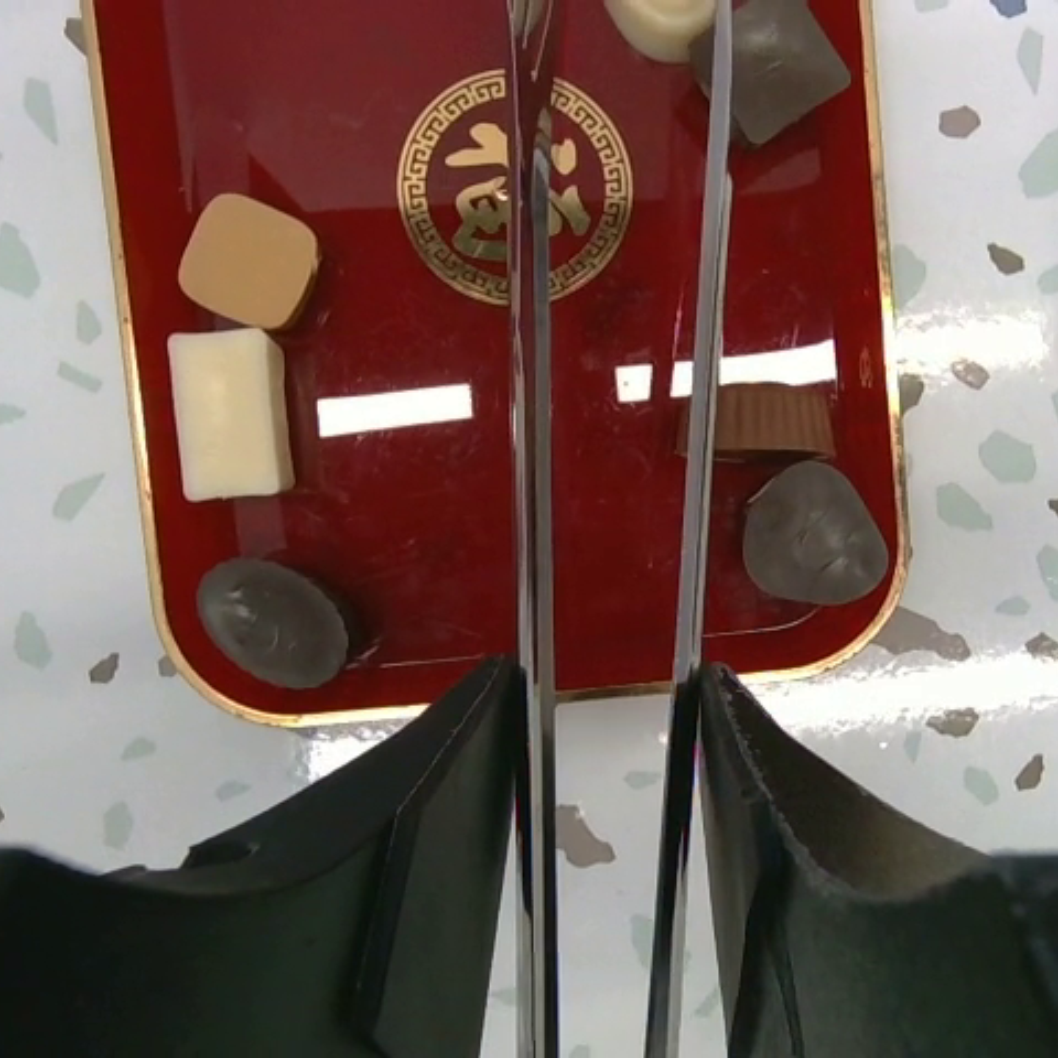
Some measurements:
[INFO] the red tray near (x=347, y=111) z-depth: 20cm
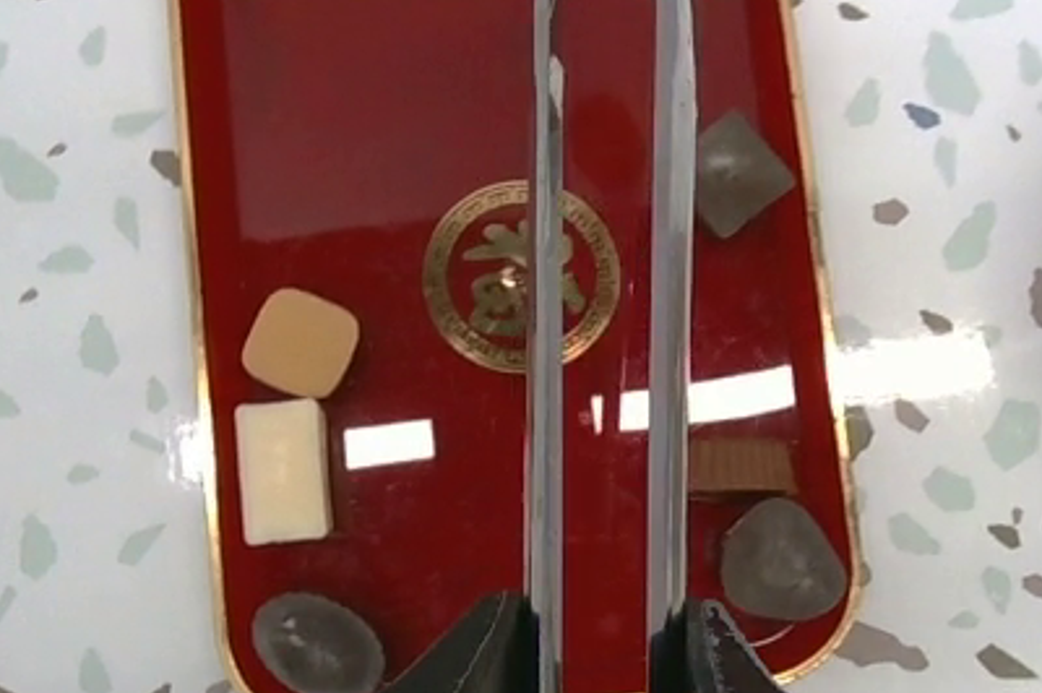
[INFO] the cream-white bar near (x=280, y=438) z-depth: 26cm
